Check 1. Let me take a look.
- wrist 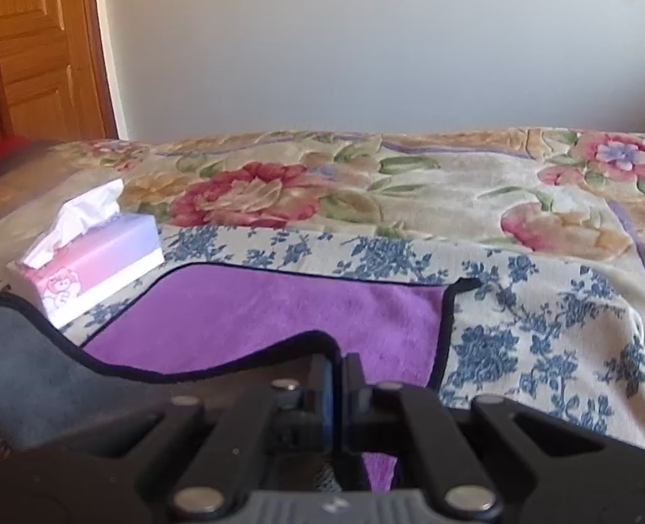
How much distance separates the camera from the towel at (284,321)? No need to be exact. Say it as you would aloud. thirty-six centimetres
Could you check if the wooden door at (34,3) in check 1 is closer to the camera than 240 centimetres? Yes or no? yes
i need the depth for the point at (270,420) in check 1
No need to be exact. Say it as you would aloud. eight centimetres
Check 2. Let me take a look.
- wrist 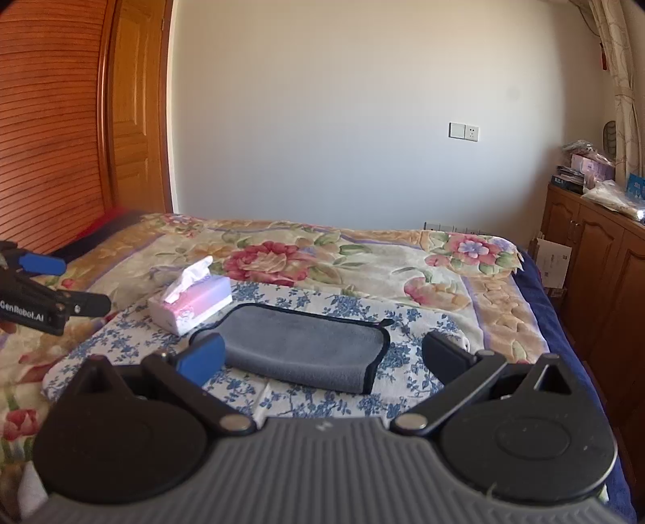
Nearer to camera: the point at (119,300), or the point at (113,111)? the point at (119,300)
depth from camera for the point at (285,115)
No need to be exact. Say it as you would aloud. one hundred fifty-five centimetres
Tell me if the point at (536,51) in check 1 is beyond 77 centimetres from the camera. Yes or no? yes
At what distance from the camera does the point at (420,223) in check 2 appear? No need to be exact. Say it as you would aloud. one hundred sixty-three centimetres
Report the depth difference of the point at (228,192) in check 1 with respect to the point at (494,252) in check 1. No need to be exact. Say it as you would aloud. thirty centimetres
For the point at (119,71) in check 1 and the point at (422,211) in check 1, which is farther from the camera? the point at (119,71) in check 1
